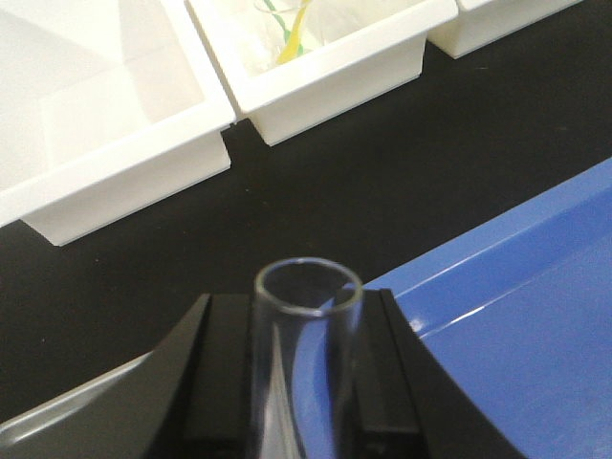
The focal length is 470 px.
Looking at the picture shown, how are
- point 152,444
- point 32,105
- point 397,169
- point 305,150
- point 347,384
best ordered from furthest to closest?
point 32,105
point 305,150
point 397,169
point 347,384
point 152,444

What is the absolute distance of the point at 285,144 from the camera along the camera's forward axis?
0.353 meters

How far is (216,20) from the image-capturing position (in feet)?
0.953

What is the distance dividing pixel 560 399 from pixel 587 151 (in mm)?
159

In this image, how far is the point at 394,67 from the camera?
340 millimetres

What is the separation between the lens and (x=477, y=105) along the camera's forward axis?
1.117ft

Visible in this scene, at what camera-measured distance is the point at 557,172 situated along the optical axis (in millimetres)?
288

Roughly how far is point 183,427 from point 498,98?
33.5 centimetres

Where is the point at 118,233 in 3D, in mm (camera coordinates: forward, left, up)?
(328, 122, -18)

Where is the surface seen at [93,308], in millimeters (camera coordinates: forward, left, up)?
(293, 124, -62)

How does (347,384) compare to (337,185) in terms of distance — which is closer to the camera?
(347,384)

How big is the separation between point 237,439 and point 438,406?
0.101 feet

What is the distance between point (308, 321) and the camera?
0.282 feet

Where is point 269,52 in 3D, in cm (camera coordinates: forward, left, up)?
(39.5, 2.1, 13.0)

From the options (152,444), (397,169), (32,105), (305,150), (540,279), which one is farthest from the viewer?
(32,105)

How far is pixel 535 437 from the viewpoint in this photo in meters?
0.203

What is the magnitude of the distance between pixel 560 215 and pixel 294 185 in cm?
16.2

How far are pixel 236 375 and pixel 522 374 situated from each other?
185 mm

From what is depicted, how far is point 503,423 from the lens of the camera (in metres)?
0.209

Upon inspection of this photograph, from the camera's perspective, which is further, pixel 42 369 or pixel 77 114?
pixel 77 114

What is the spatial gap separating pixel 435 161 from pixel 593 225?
0.102 meters

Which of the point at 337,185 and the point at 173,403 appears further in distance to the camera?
the point at 337,185

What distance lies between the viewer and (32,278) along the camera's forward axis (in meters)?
0.317
